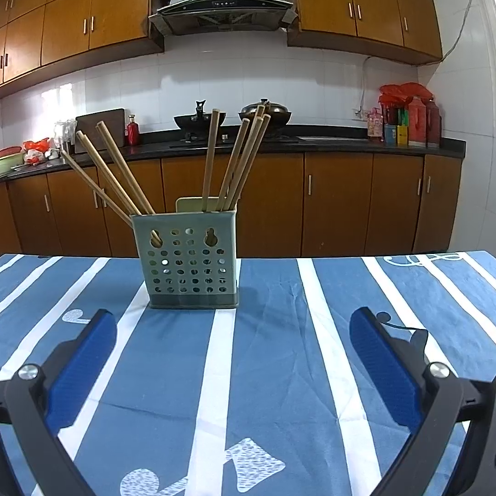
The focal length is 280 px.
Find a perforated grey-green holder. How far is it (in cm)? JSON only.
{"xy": [187, 264], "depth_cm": 36.7}
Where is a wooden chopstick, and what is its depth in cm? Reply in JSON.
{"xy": [244, 125], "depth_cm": 26.8}
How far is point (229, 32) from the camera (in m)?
1.662
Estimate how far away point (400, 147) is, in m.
1.443
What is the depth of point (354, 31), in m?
1.331
